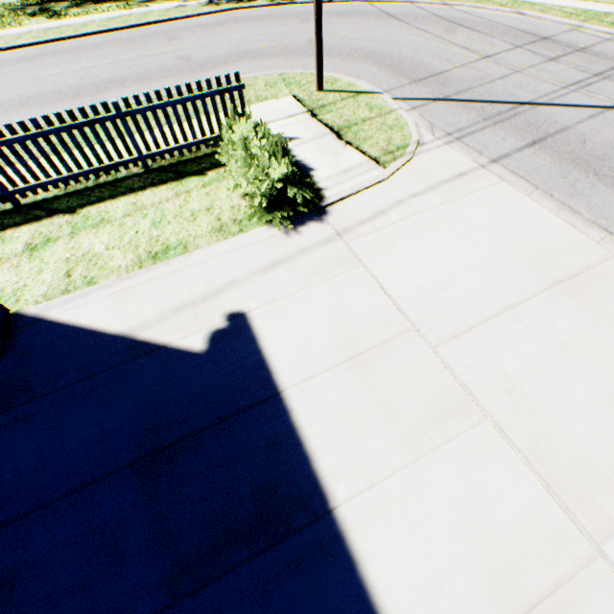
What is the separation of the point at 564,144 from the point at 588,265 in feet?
11.7

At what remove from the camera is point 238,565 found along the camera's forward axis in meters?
2.66

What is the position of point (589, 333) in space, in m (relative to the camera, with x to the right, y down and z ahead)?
(3.40, 0.32, 3.70)

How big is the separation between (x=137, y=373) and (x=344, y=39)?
43.0ft

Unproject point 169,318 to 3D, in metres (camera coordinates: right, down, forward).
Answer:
(-1.90, 0.15, 4.24)

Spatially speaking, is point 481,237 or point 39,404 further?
point 481,237

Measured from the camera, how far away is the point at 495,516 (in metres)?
2.77

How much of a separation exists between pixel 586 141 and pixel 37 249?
10634 mm

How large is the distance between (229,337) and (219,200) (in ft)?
10.1

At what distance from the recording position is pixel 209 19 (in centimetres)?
1377

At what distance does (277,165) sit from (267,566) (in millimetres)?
5117

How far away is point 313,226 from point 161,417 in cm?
358

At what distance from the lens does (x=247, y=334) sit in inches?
158

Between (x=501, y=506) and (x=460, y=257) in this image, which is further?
(x=460, y=257)

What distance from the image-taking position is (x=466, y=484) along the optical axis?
2922 mm

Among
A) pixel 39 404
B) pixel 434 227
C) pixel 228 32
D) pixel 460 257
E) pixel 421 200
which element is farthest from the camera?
pixel 228 32

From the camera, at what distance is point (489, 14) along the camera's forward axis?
12.0 metres

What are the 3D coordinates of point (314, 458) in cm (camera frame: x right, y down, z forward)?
(7, 154, 312)

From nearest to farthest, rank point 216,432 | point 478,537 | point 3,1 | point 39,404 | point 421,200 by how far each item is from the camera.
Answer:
1. point 478,537
2. point 216,432
3. point 39,404
4. point 421,200
5. point 3,1

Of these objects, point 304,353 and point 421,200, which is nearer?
point 304,353

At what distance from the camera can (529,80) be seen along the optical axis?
8.21m

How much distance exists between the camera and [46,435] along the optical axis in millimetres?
3393

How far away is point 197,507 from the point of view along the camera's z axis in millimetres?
2926
